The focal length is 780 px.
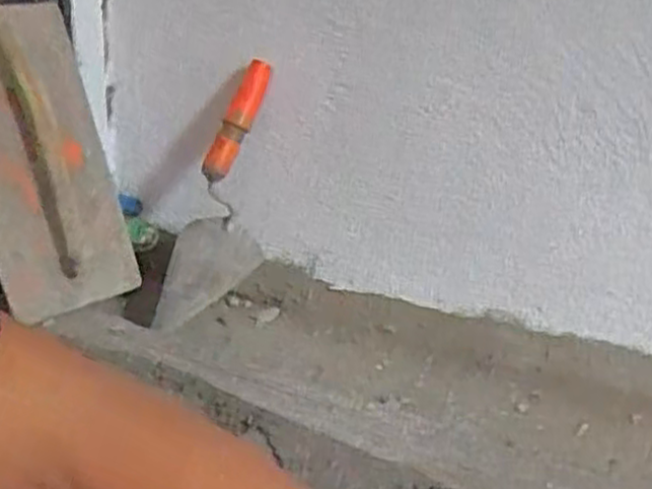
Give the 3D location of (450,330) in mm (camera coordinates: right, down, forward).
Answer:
(139, 95, 886)

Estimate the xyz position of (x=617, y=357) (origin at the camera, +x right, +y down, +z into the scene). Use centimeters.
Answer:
(30.2, 11.7, 83.4)

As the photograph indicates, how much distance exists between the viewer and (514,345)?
86.9 cm

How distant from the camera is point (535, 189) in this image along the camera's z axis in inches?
31.13

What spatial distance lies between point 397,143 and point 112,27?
0.347 m

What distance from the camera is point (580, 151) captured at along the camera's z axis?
77.6 centimetres

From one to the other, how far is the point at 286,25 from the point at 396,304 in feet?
1.097

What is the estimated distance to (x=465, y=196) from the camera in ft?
2.693

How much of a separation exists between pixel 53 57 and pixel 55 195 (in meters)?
0.146

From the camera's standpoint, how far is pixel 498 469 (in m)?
0.640

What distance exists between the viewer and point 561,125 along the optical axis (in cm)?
76.6

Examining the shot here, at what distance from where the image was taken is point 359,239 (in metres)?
0.892

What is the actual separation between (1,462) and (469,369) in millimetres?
707

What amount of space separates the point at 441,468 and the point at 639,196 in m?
0.339

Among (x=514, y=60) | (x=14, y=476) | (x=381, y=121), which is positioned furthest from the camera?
(x=381, y=121)

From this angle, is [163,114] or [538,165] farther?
[163,114]

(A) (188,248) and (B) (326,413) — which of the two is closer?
(B) (326,413)

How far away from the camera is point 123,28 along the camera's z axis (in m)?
0.867

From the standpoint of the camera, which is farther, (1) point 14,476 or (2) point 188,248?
(2) point 188,248

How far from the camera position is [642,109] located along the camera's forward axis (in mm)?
749

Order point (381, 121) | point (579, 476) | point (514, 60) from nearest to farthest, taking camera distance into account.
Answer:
point (579, 476), point (514, 60), point (381, 121)

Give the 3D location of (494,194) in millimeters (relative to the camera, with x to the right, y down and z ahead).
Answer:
(172, -52, 808)

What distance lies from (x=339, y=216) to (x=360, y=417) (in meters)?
0.275
